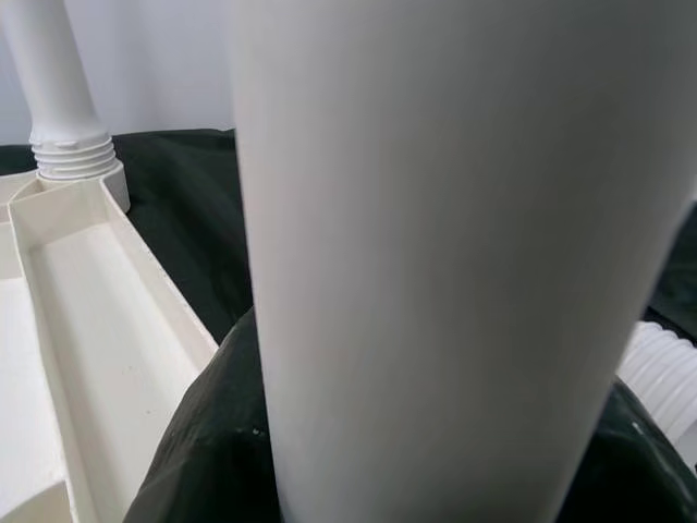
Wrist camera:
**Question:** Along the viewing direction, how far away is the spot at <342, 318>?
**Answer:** About 0.051 m

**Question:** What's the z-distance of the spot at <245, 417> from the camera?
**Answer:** About 0.059 m

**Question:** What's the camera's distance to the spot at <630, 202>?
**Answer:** About 0.045 m

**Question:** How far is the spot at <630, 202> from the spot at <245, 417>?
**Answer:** About 0.052 m

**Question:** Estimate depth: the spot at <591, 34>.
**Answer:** About 0.037 m

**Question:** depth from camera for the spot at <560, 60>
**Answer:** About 0.038 m

